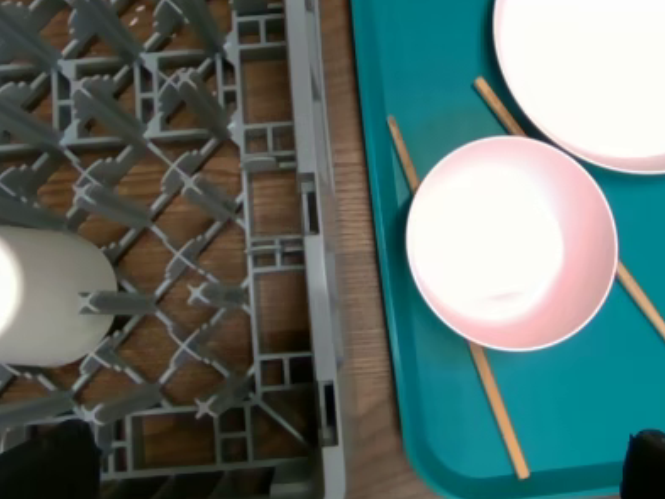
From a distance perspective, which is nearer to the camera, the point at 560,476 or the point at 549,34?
the point at 560,476

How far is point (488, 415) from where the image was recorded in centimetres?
33.5

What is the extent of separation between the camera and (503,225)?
334 mm

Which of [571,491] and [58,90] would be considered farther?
[58,90]

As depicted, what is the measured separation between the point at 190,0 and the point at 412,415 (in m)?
0.261

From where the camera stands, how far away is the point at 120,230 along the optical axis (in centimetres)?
35.7

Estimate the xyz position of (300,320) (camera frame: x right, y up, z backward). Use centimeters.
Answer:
(-1.9, -4.4, -34.1)

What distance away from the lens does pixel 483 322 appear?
1.057 ft

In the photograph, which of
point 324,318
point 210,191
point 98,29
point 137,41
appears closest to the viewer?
point 324,318

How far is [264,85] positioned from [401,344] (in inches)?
7.39

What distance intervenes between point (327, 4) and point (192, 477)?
310 millimetres

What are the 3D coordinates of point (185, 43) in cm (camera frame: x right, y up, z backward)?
(-9.4, 13.3, -36.1)

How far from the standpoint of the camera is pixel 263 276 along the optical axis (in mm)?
345

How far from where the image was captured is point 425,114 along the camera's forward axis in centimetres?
35.8

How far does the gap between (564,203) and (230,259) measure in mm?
207

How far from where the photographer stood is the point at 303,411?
0.330m

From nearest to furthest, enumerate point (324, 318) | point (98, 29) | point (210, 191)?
point (324, 318)
point (210, 191)
point (98, 29)

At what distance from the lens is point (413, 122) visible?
35.8 cm

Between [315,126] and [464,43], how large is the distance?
0.154 meters

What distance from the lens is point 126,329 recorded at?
1.099 ft

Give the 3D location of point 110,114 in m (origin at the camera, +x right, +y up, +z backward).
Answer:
(-0.118, 0.072, -0.302)

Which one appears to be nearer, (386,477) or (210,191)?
(210,191)

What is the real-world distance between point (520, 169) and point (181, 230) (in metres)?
0.212
